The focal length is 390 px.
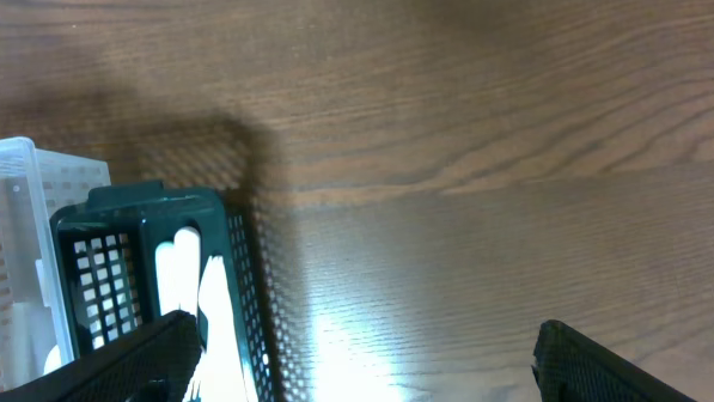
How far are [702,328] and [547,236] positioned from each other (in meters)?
0.162

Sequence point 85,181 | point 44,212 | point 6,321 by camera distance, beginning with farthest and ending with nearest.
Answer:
point 6,321, point 85,181, point 44,212

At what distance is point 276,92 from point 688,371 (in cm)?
44.7

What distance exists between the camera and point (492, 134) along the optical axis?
342 mm

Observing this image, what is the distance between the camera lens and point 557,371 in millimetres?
84

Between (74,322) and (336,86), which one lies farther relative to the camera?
(336,86)

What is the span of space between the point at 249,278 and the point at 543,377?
0.907 ft

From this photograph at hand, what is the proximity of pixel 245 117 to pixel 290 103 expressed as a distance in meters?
0.042

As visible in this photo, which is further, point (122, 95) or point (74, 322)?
point (122, 95)

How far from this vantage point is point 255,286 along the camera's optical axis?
0.347 m

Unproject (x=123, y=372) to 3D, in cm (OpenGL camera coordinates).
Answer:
(-4.2, -3.1, -7.0)

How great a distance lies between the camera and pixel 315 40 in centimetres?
34.7

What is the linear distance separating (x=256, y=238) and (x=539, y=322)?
26.9 cm

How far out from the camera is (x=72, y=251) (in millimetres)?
285

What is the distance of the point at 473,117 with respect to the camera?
342 mm

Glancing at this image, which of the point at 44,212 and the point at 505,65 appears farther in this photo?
the point at 505,65

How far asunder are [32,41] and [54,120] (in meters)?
0.074

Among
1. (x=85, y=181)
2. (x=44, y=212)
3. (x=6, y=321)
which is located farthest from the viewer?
(x=6, y=321)

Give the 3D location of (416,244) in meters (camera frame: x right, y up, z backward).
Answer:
(0.054, -0.039, -0.349)

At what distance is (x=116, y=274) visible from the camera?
323 mm

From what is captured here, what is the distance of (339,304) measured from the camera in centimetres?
35.6

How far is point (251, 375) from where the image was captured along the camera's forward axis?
0.280 metres

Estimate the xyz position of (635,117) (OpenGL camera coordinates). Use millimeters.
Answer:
(245, 73, -334)
